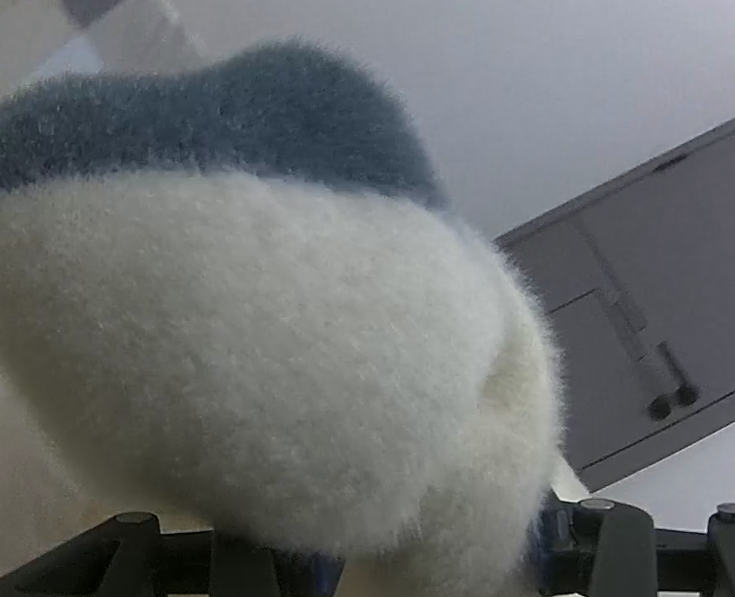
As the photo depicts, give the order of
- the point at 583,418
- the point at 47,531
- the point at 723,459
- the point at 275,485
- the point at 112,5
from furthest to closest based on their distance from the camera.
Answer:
the point at 583,418 → the point at 723,459 → the point at 112,5 → the point at 47,531 → the point at 275,485

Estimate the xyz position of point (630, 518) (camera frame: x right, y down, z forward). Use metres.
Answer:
(0.045, 0.038, 0.097)

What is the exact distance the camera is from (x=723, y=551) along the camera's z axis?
0.08 metres

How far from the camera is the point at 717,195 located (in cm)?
149.7

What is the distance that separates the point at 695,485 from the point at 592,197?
98.5cm

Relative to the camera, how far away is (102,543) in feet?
0.29

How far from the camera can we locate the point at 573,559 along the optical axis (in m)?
0.10

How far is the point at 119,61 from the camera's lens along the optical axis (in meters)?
0.42

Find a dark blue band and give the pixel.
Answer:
[242, 123]

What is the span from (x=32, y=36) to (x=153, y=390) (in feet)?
1.17

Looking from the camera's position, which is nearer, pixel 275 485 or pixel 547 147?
pixel 275 485

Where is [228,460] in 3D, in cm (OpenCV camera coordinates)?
(-2.0, 2.2, 8.4)

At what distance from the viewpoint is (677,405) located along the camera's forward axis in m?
1.18

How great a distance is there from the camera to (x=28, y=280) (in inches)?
3.19

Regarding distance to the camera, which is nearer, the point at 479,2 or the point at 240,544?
the point at 240,544

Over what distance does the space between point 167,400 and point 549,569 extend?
0.244 ft

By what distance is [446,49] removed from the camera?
4.886ft

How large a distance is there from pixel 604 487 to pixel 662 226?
0.77 meters
